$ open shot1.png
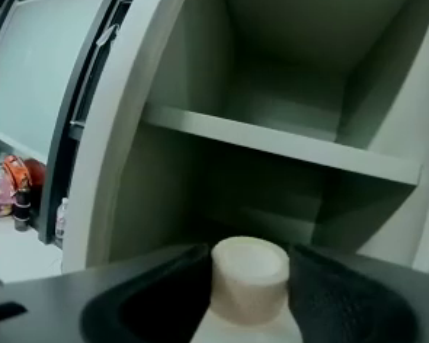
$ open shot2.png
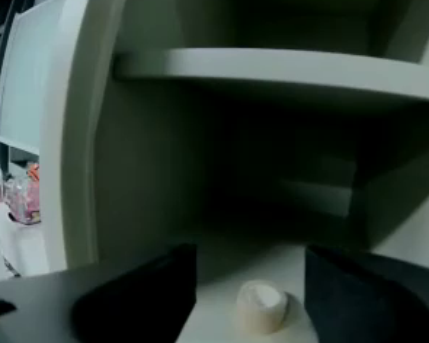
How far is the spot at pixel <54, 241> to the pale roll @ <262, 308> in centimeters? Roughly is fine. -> 16 centimeters.
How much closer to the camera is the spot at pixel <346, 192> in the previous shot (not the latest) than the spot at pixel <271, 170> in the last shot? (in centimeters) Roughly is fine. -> 15 centimeters.
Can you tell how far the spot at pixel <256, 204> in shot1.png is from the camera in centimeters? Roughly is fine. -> 55 centimeters.
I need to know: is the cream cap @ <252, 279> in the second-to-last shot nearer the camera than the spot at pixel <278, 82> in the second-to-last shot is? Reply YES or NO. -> YES.
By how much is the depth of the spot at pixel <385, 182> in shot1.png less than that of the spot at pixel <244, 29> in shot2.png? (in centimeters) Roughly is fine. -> 23 centimeters.
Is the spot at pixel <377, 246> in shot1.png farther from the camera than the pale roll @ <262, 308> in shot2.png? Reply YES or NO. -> YES.
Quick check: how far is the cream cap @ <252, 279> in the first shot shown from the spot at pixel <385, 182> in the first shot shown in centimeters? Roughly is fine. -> 22 centimeters.
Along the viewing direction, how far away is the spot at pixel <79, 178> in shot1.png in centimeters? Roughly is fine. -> 17 centimeters.
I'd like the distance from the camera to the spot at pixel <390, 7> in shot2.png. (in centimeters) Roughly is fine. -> 22 centimeters.
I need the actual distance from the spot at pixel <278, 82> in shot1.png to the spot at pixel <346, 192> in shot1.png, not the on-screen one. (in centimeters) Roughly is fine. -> 33 centimeters.
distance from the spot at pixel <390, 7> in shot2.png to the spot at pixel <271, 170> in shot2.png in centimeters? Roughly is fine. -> 40 centimeters.
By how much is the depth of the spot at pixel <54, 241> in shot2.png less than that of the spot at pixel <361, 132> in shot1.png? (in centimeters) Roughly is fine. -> 19 centimeters.
